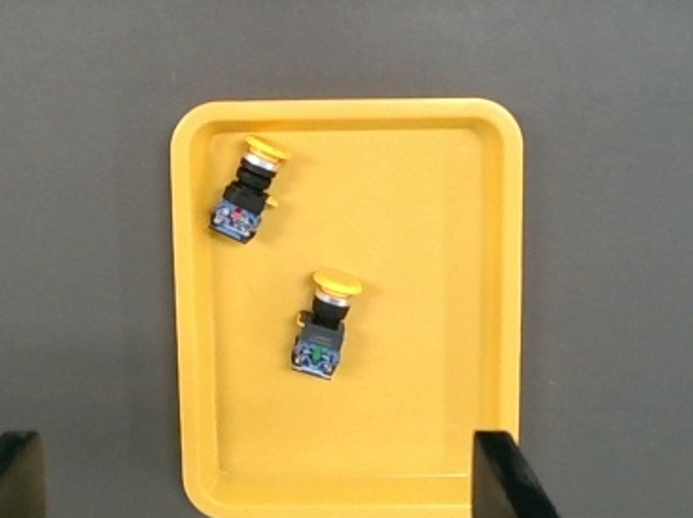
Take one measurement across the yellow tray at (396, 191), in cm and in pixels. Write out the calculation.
True size ≈ 26.6 cm
Opposite edges: (177, 310), (519, 310)
Apparent size = 519 - 177 = 342 px
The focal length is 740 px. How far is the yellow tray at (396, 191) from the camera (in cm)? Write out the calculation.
Depth = focal length * true size / apparent size = 740 * 26.6 / 342 = 57.6 cm
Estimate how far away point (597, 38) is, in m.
0.561
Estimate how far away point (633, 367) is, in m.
0.587
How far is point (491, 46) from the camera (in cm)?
56.5
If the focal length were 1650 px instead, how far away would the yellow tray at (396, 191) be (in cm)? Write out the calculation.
Depth = focal length * true size / apparent size = 1650 * 26.6 / 342 = 128.3 cm
